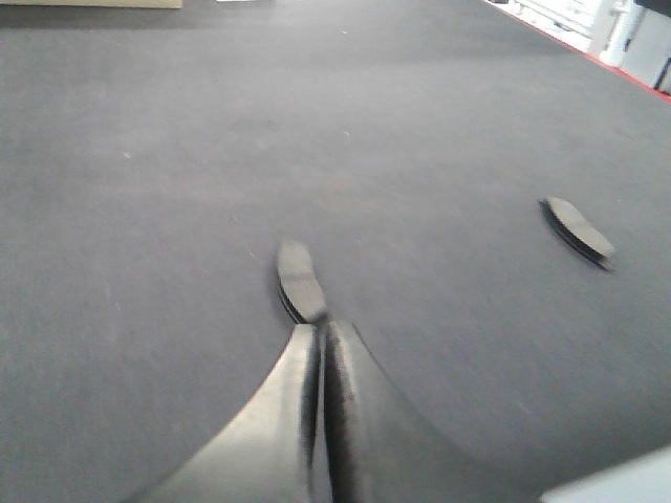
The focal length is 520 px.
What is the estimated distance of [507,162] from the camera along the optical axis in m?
0.679

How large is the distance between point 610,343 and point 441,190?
0.242m

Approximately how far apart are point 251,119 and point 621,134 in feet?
1.800

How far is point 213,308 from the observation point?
433mm

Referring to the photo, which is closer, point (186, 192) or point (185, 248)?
point (185, 248)

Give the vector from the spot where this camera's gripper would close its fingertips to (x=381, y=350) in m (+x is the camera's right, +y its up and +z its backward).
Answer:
(0.046, -0.069, -0.297)

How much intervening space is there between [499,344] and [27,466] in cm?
35.3

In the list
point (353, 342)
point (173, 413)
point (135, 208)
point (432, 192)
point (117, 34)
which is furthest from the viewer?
point (117, 34)

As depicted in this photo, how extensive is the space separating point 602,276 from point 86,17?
0.948 meters

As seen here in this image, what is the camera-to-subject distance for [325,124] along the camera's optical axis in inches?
28.29

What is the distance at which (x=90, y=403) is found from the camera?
1.171ft

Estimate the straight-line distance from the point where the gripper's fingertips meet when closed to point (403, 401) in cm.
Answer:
4.0

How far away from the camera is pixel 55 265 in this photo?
453mm

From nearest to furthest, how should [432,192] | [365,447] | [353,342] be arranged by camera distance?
1. [365,447]
2. [353,342]
3. [432,192]

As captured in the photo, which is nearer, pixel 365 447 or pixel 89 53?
pixel 365 447

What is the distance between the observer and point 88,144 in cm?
61.9

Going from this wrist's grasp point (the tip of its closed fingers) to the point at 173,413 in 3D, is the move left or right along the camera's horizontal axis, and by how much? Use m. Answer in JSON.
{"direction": "left", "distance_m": 0.103}

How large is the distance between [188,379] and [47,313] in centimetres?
13.0

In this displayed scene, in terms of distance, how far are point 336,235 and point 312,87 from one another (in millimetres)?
368

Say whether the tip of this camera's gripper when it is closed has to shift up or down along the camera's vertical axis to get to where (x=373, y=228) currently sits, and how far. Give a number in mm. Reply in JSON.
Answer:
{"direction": "up", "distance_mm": 29}

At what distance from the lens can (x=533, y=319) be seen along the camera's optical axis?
46.2 cm

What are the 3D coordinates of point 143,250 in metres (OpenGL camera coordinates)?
(-0.167, -0.021, -0.479)

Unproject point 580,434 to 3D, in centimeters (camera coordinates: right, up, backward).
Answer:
(18.7, -15.0, -38.0)

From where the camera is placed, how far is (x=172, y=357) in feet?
1.284

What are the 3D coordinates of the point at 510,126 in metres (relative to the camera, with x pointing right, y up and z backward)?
(0.275, 0.151, -0.769)

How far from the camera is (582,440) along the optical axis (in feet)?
1.235

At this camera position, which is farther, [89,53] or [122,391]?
[89,53]
